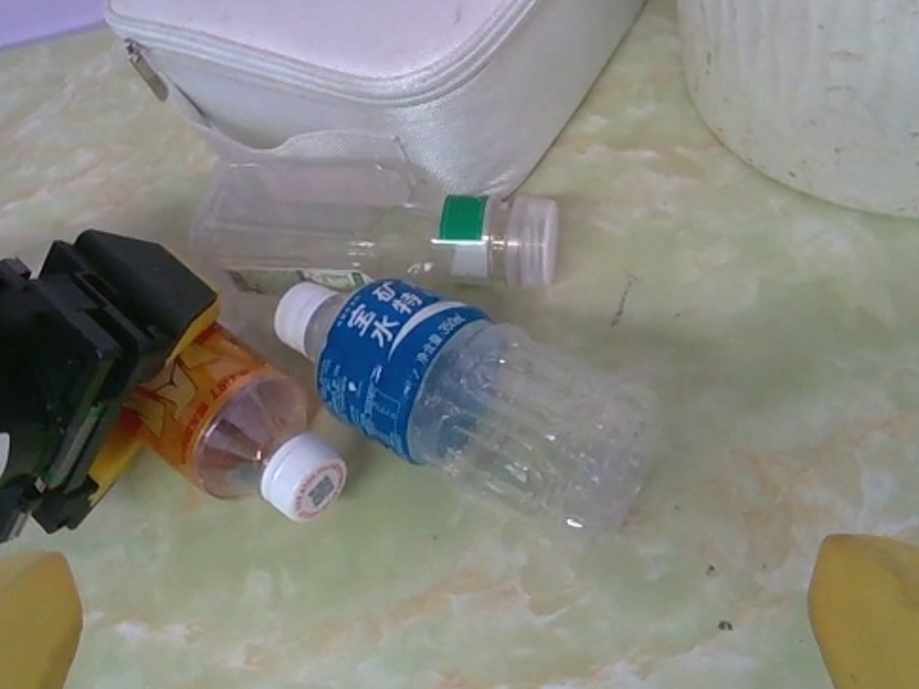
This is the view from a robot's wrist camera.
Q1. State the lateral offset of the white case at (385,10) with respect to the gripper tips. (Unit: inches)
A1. 0.8 inches to the left.

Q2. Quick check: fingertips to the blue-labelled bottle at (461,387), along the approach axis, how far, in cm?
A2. 16.3 centimeters.

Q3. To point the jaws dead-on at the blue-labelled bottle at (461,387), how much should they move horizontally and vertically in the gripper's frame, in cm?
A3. 1.0 centimeters to the right, 7.3 centimeters down.

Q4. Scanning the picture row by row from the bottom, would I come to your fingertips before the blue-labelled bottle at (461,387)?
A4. Yes.

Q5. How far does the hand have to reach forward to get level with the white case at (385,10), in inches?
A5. 11.1 inches.

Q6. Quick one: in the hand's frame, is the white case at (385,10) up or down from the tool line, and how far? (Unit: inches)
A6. 2.0 inches up.

